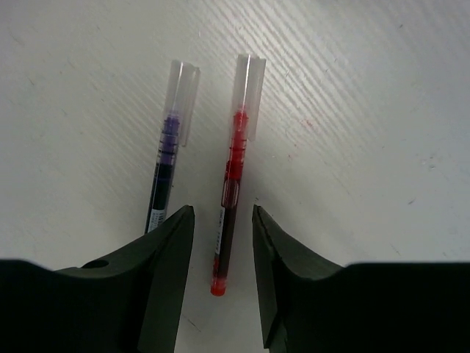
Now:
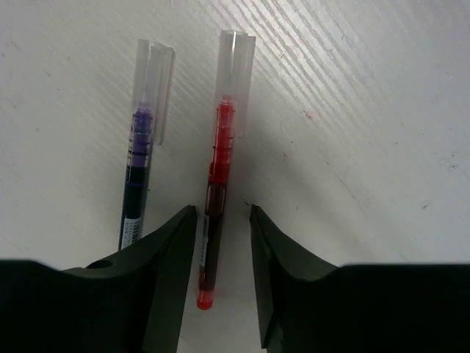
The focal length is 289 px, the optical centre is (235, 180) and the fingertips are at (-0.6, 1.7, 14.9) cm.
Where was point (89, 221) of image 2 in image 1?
[119, 213]
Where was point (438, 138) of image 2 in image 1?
[418, 142]
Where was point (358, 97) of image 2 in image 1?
[349, 108]
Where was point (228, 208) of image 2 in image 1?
[241, 202]
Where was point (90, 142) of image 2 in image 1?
[125, 144]
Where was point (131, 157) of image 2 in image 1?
[161, 156]
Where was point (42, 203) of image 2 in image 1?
[79, 197]
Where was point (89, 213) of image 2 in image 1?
[120, 206]
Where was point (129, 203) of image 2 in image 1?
[156, 196]
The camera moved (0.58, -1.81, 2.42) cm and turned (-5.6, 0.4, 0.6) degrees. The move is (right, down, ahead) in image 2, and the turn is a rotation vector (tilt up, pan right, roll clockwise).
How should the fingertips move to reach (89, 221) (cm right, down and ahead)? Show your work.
Match in image 1: (119, 213)
Lens distortion: small
Corrected for the turn = (119, 213) rotated by (5.6, -0.4, -0.6) degrees = (118, 186)
Disparity in y = 186 - 221 = -35 px
Pixels from centre = 186 - 180 = 6 px
Depth = (focal length * move down - pixels from centre * move ahead) / disparity = (289 * (-1.81) - 6 * 2.42) / (-35) = (-523.09 - 14.52) / (-35) = -537.61 / (-35) = 15.4 cm
Right of the camera = (x - centre x) * depth / focal length = (89 - 235) * 15.4 / 289 = -7.8 cm
Down from the camera = (y - centre y) * depth / focal length = (221 - 180) * 15.4 / 289 = 2.2 cm
From the fingertips = (right, down, depth) - fingertips = (-7.8, 2.2, 15.4) - (-0.6, 1.7, 14.9) = (-7.2, 0.5, 0.5) cm
Between the fingers? no
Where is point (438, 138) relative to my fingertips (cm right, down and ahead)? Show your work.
Match in image 1: (418, 142)
Lens distortion: small
Corrected for the turn = (418, 142) rotated by (5.6, -0.4, -0.6) degrees = (418, 111)
Disparity in y = 111 - 138 = -27 px
Pixels from centre = 111 - 180 = -69 px
Depth = (focal length * move down - pixels from centre * move ahead) / disparity = (289 * (-1.81) - (-69) * 2.42) / (-27) = (-523.09 - (-166.98)) / (-27) = -356.11 / (-27) = 13.2 cm
Right of the camera ~ 9.4 cm
Down from the camera ~ -2.0 cm
From the fingertips = (right, down, depth) - fingertips = (9.4, -2.0, 13.2) - (-0.6, 1.7, 14.9) = (10.0, -3.7, -1.7) cm
Between the fingers? no
